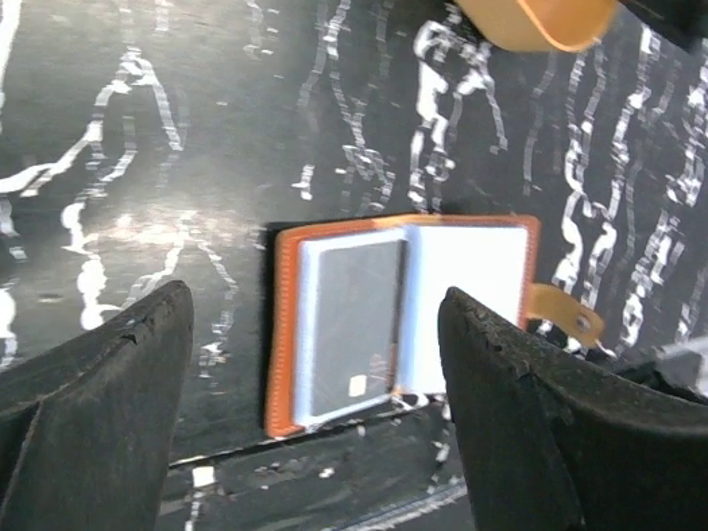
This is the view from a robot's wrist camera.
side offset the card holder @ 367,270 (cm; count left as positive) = -2.4
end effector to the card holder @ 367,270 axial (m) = 0.084
